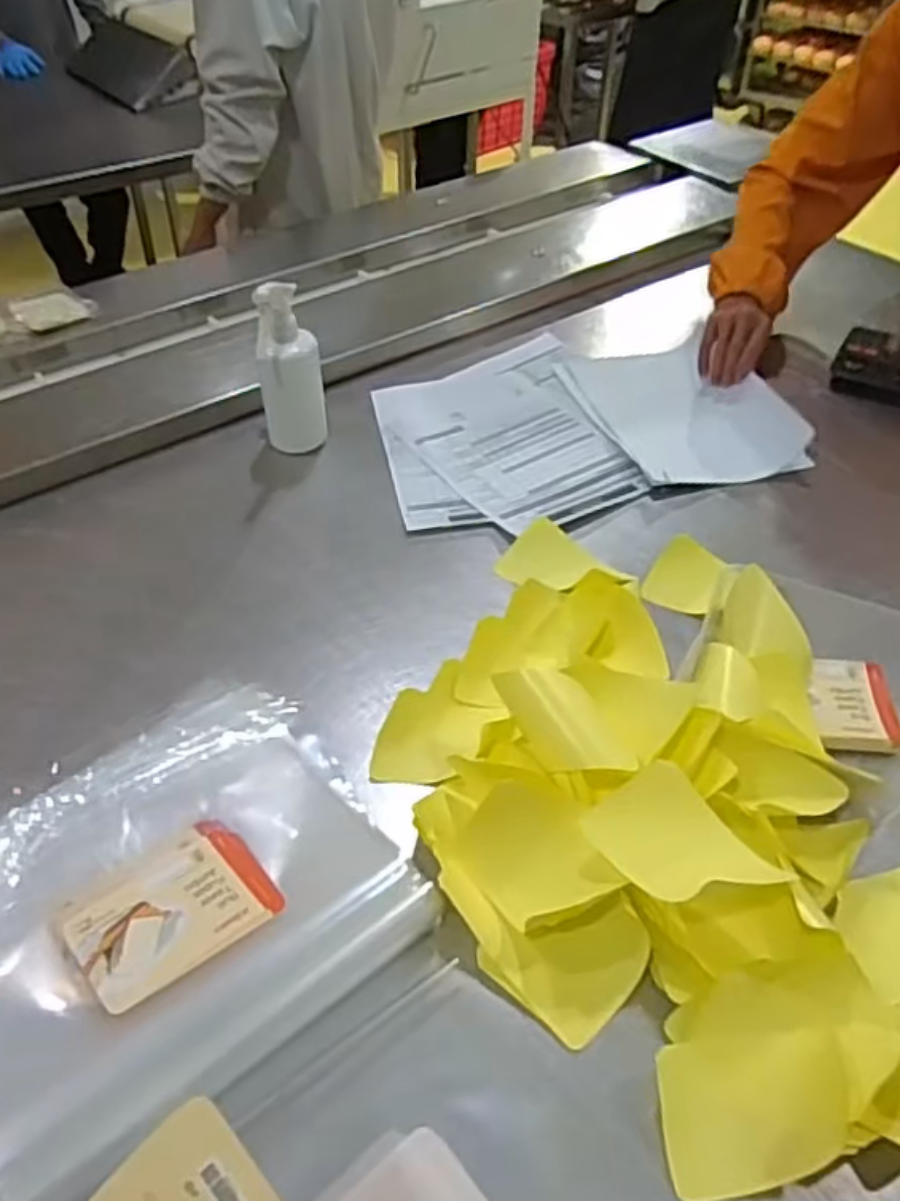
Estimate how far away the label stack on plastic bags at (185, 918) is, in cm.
63.0
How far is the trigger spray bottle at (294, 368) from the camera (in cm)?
102.7
